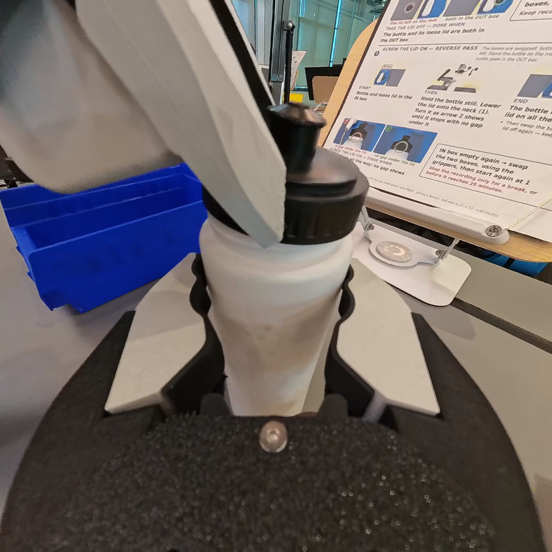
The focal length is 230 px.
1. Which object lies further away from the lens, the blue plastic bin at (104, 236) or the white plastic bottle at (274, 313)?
the blue plastic bin
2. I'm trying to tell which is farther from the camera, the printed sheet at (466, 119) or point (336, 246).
the printed sheet at (466, 119)
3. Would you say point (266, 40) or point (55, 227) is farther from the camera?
point (266, 40)
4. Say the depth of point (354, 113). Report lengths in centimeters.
33.0cm
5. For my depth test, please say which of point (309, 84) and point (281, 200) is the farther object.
point (309, 84)
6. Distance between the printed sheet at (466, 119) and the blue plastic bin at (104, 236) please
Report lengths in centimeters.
42.6cm
